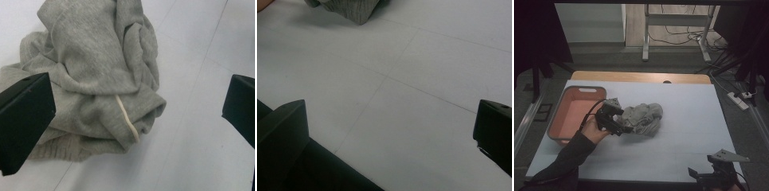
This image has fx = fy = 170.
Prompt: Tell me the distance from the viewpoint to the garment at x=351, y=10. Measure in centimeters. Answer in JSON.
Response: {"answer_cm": 26.2}

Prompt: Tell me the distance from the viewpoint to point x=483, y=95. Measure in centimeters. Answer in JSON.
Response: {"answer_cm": 19.1}

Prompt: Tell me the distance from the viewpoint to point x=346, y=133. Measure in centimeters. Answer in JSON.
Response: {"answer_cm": 19.1}

